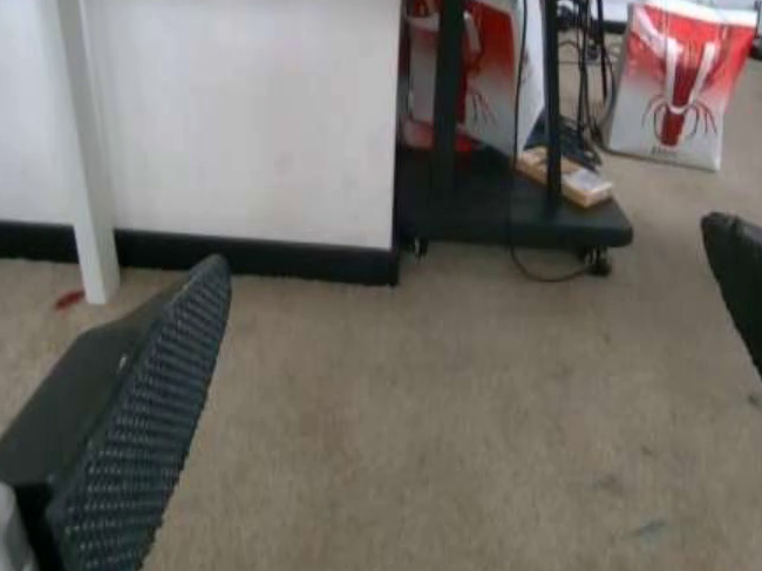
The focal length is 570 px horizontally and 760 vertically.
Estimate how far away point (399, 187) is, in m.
1.02
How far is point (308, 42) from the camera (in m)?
0.80
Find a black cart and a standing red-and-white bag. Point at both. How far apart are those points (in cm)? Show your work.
Black cart: pixel (508, 210), depth ≈ 98.9 cm
Standing red-and-white bag: pixel (684, 83), depth ≈ 137.8 cm
Offset across the image ≈ 53.8 cm
Depth offset = 137.8 − 98.9 = 38.9 cm
Total distance = √(offset across the image² + depth offset²) = √(53.8² + 38.9²) = 66.4 cm
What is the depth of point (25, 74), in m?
0.81
